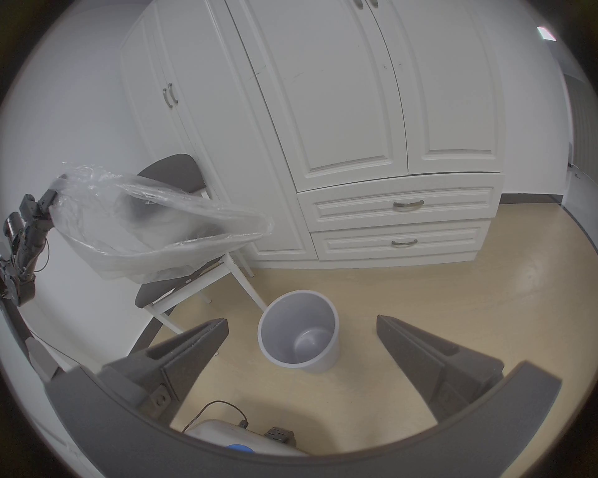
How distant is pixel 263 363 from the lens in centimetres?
53.3

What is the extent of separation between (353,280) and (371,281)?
8.5cm

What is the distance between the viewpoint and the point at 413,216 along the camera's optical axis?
0.507m

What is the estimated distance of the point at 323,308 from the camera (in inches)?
18.35

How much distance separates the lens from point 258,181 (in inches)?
24.26

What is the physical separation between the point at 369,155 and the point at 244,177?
0.476m

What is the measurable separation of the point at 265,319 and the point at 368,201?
51.3 centimetres

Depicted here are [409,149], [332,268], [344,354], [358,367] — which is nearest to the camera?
[409,149]

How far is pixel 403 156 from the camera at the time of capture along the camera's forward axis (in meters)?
0.415

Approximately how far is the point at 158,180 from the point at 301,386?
0.983 m

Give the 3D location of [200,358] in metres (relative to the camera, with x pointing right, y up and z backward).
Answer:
(-0.047, -0.057, -0.059)

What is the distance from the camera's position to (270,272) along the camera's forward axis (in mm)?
957

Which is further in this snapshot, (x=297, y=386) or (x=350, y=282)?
(x=350, y=282)

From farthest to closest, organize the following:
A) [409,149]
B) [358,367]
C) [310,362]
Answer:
[358,367] → [409,149] → [310,362]

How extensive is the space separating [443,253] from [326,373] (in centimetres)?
68.0

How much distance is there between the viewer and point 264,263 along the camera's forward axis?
957mm

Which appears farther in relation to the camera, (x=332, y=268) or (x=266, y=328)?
(x=332, y=268)

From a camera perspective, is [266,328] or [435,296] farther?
[435,296]

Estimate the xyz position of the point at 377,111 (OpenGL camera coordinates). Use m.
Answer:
(0.225, 0.364, -0.359)

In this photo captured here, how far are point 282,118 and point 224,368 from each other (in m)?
0.979

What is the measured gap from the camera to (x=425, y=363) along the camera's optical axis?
4.5 cm

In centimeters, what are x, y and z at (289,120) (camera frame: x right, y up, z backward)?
(-2.9, 37.6, -44.1)

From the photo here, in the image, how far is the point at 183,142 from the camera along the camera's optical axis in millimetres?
570
